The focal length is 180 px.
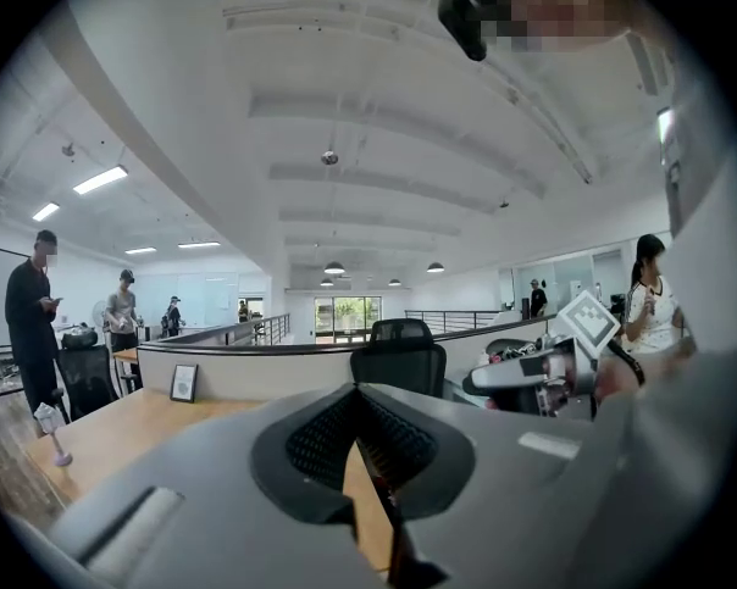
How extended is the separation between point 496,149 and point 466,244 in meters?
3.650

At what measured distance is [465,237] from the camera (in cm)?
568.5

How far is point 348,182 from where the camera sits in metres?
3.248

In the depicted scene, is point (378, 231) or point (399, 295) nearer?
point (378, 231)

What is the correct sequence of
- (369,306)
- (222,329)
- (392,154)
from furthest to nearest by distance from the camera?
1. (369,306)
2. (392,154)
3. (222,329)

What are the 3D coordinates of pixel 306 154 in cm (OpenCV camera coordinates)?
(-101.7, -240.4, 258.9)

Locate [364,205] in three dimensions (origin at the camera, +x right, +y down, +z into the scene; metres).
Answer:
(-0.090, -2.208, 4.294)

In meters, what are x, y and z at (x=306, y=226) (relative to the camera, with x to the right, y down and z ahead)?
(-1.705, -1.921, 4.797)

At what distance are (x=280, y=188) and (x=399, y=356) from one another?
3.981 metres

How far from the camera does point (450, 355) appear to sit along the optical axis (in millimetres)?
1154

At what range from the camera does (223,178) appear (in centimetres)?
139.4

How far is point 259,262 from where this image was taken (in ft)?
11.034

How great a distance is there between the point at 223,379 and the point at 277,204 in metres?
4.281

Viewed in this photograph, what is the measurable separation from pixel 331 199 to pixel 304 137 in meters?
1.764

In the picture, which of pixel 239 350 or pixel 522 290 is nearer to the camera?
pixel 239 350

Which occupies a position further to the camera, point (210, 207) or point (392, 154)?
point (392, 154)

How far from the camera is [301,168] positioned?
9.719 feet

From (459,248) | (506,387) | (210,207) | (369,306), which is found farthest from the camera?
(369,306)

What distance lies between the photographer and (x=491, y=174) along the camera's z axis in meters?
3.062

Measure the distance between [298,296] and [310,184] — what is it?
13.136ft

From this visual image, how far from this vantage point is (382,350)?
944 millimetres

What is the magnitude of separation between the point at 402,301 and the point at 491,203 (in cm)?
441.0

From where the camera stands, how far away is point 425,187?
3.750 meters
